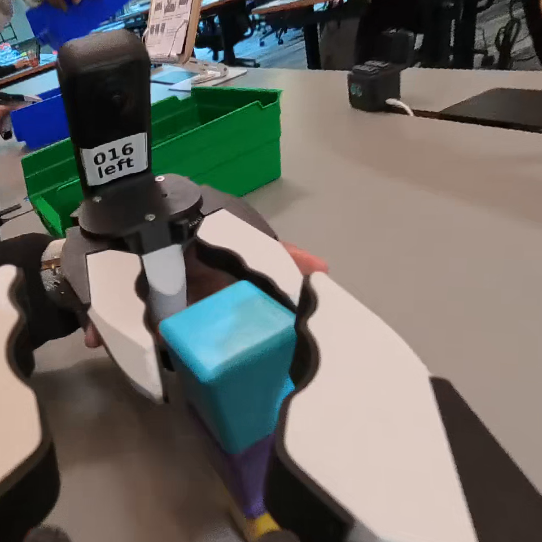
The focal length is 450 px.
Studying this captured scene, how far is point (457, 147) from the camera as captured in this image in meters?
0.57

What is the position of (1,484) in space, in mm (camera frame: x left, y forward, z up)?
(40, 58, -31)

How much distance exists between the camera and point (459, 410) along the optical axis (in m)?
0.09

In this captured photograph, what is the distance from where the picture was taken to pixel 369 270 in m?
0.40

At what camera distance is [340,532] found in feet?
0.22

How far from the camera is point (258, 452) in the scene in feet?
0.56

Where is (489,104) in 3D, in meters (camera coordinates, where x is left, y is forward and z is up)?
(-0.254, 0.664, 0.205)

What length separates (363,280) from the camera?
38.8 centimetres

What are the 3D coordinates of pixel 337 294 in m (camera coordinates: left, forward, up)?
(-0.014, 0.121, -0.007)

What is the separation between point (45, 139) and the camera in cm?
103.2

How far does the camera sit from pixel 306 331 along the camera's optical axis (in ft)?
0.34

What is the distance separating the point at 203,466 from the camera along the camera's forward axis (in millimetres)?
256
